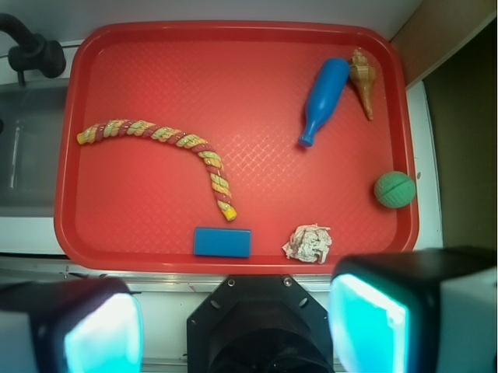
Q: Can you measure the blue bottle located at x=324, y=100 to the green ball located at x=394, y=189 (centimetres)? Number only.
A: 12.3
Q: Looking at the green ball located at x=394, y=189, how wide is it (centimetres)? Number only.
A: 4.2
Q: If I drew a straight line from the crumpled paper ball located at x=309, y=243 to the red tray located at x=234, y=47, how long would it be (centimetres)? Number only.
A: 25.5
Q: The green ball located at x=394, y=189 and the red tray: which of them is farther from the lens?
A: red tray
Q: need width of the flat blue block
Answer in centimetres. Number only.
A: 3.0
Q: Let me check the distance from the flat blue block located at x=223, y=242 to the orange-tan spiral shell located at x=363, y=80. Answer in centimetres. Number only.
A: 25.0
